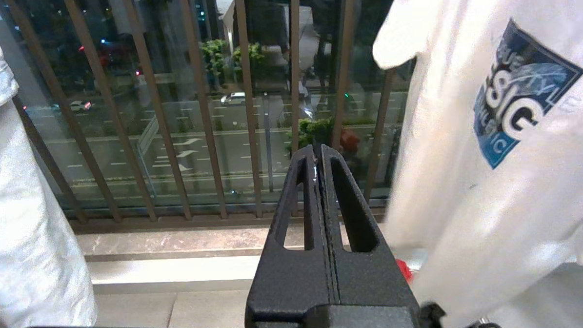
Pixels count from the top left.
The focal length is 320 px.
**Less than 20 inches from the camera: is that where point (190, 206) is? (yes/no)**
no

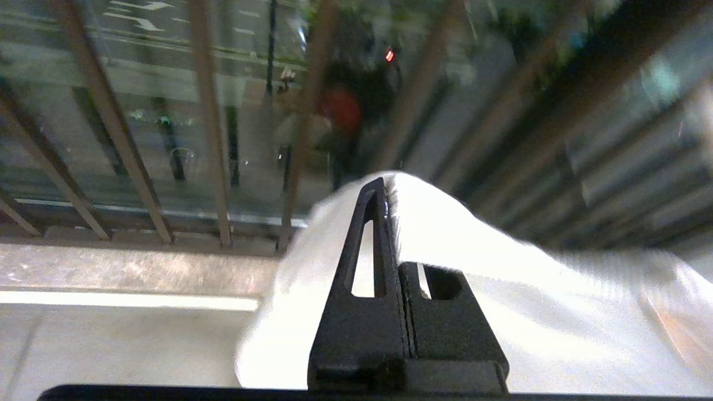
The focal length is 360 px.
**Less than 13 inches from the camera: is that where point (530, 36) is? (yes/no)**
no

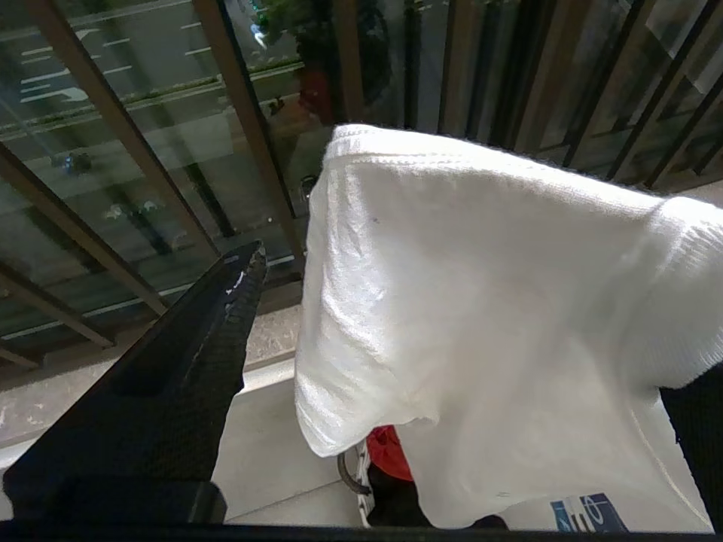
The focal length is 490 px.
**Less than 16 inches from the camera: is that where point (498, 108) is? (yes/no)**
no

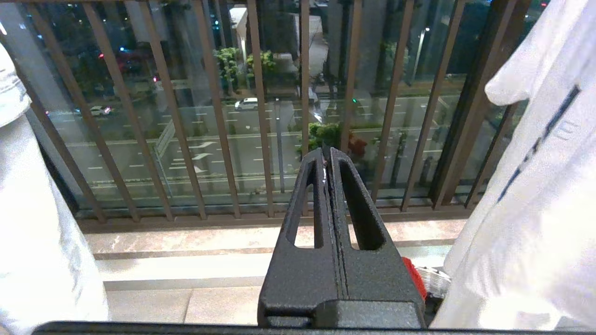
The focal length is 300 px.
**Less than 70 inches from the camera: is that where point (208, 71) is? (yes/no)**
yes

